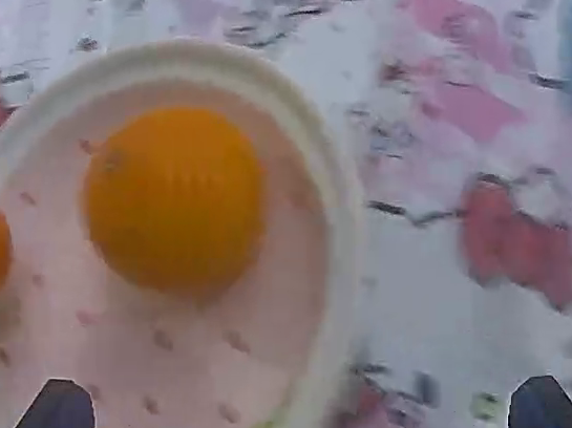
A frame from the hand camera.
The range from the camera to the pink speckled plate is two hundred sixteen millimetres.
The actual distance between the pink speckled plate @ (212, 398) and the orange @ (171, 194) is close to seventy-three millimetres.
The z-distance from the camera to the orange @ (171, 194) is one hundred ninety-four millimetres.
A gripper closing on the orange @ (171, 194) needs an opening of about fifty-nine millimetres.
